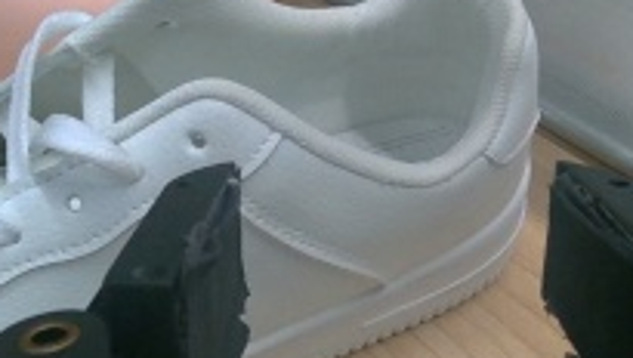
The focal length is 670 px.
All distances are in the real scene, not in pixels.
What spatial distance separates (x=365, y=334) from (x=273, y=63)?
0.089 m

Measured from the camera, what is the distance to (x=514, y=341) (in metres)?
0.221

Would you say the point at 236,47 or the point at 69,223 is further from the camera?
the point at 236,47

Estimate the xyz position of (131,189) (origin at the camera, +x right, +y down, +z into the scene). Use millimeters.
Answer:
(-41, 2, 152)

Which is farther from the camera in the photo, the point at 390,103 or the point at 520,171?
the point at 390,103

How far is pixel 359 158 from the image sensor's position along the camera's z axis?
6.38 inches

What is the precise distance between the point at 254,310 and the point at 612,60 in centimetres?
22.7

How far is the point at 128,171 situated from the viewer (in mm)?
149

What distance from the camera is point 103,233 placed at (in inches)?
6.04

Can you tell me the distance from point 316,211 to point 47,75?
0.078 m

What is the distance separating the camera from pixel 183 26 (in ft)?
0.606

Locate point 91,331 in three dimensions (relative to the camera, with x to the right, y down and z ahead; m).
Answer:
(-0.023, 0.016, 0.070)

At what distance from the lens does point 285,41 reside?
8.11 inches

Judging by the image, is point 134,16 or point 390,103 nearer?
point 134,16

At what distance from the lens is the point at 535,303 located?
0.231 meters

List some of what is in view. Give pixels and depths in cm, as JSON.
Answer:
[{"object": "white sneaker", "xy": [381, 115], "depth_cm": 24.1}]

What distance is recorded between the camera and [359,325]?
20.1 cm

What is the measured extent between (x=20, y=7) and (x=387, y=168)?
160 millimetres
